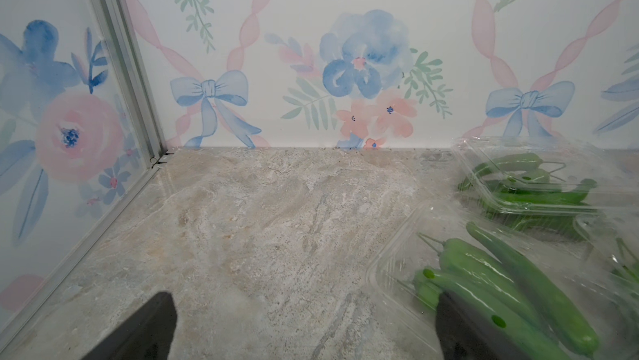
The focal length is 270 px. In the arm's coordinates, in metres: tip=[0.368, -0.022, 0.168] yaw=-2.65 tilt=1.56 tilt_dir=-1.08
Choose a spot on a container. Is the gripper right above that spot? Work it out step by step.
Container: at (629, 344)
Going straight down, the gripper lands: below the picture
Gap right in the picture ~ 0.266 m
Gap up in the picture ~ 0.069 m
Picture right, in the arm's axes = (cos(yaw), sin(yaw)) = (cos(-2.65), sin(-2.65)) = (-0.882, -0.472)
Picture up, in the arm's axes = (-sin(yaw), cos(yaw)) = (0.472, -0.882)
Move = gap right * picture right + gap up * picture up = 0.266 * (-0.882, -0.472) + 0.069 * (0.472, -0.882) = (-0.202, -0.186) m
Goal = tip + move = (0.368, -0.022) + (-0.202, -0.186) = (0.166, -0.208) m
Distance to move = sqrt((-0.202)**2 + (-0.186)**2) = 0.275 m
Lined up (within 0.02 m)? 0.275 >= 0.02, so no
